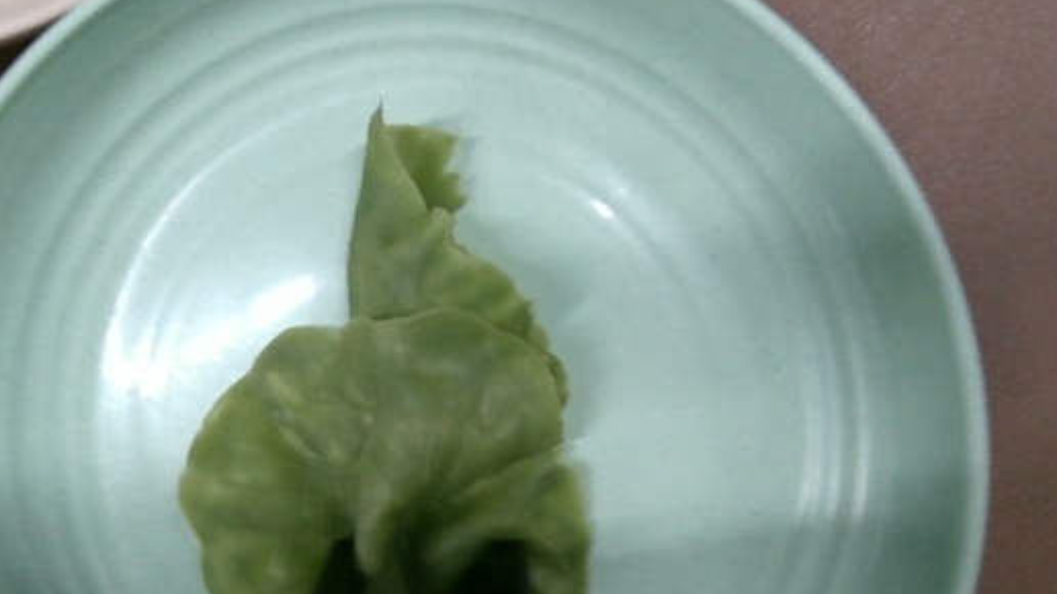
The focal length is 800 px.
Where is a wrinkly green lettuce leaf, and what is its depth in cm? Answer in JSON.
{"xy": [400, 429], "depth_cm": 13.4}
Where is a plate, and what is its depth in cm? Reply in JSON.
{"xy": [717, 234], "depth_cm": 14.9}
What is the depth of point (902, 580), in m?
0.134
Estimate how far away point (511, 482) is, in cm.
13.7
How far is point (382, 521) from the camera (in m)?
0.130
